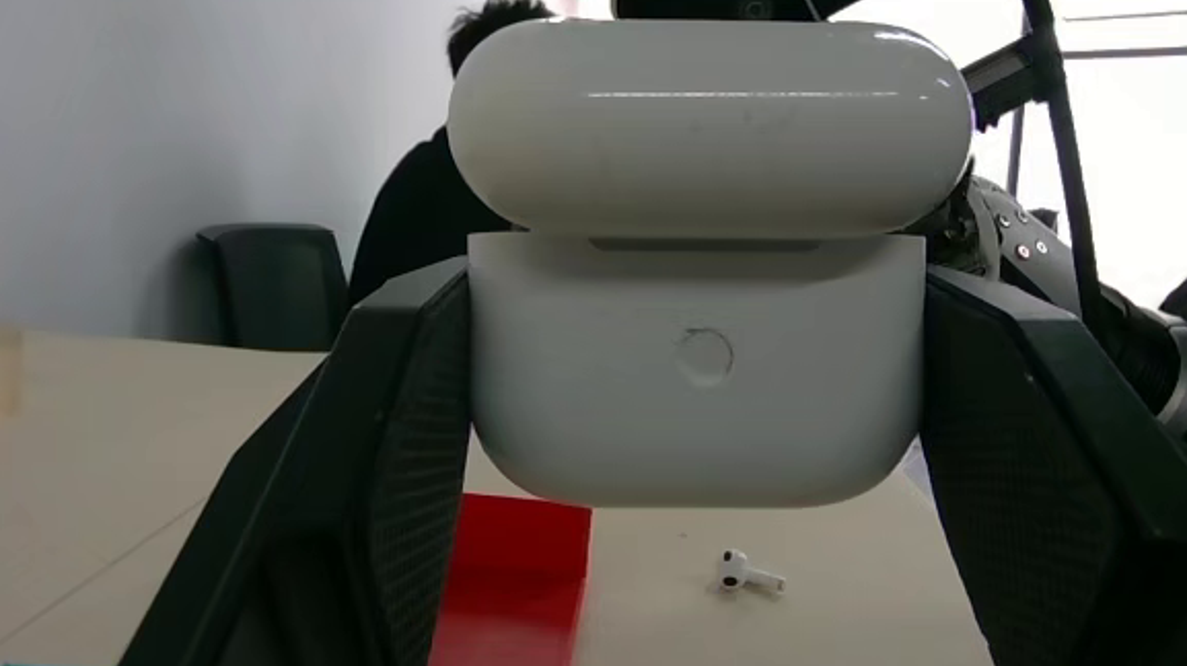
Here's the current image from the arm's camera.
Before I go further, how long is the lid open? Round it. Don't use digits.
Five centimetres

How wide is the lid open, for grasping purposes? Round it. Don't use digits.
Two centimetres

